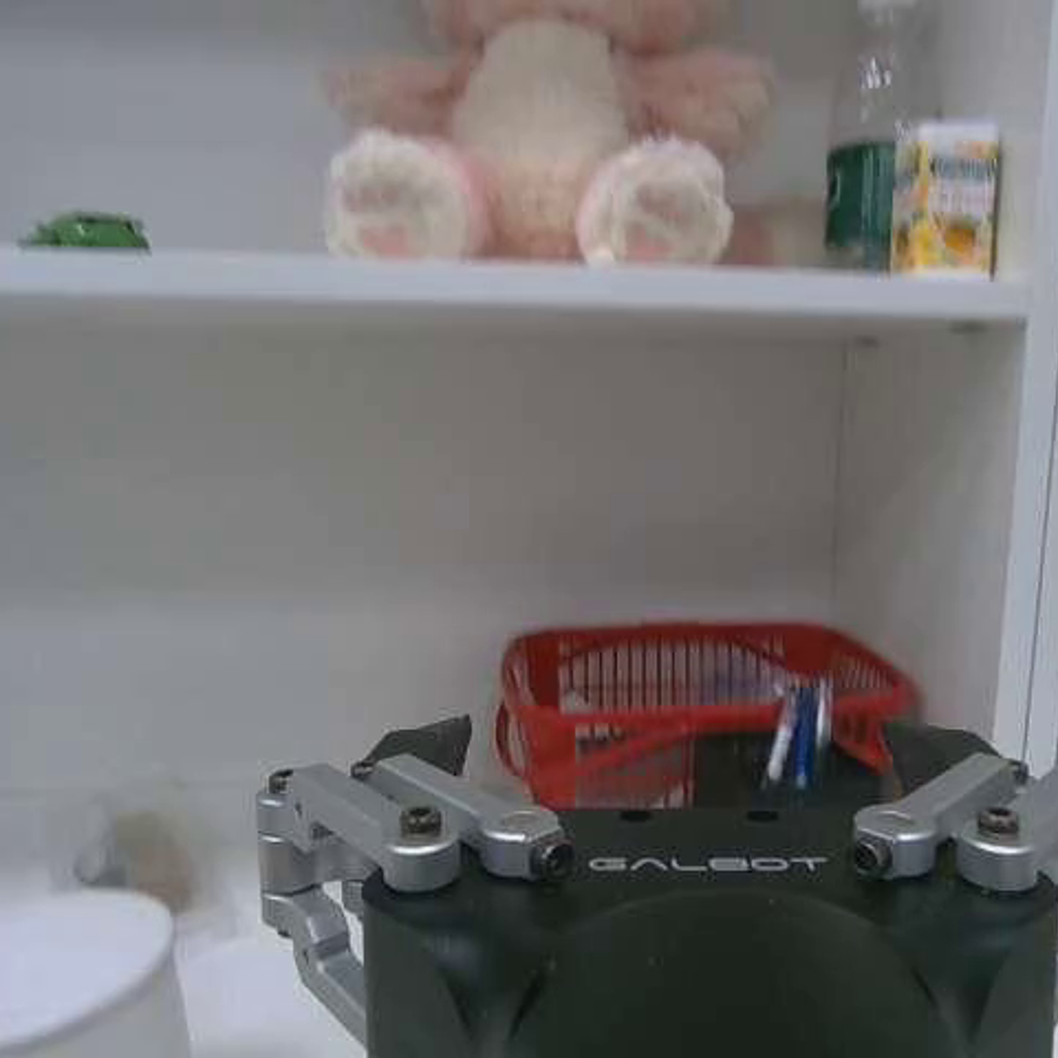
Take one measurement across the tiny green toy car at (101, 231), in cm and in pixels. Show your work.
True size ≈ 4.8 cm
Opposite edges: (34, 229), (144, 233)
Size in pixels = √((144 − 34)² + (233 − 229)²) = 110 px
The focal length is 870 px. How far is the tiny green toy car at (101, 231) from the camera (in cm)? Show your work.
Distance = focal length × true size ÷ size in pixels = 870 × 4.8 ÷ 110 = 38.0 cm
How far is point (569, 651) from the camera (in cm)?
64.1
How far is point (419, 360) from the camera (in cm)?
60.8
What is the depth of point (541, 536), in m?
0.641
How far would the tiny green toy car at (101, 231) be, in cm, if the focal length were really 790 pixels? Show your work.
Distance = focal length × true size ÷ size in pixels = 790 × 4.8 ÷ 110 = 34.5 cm
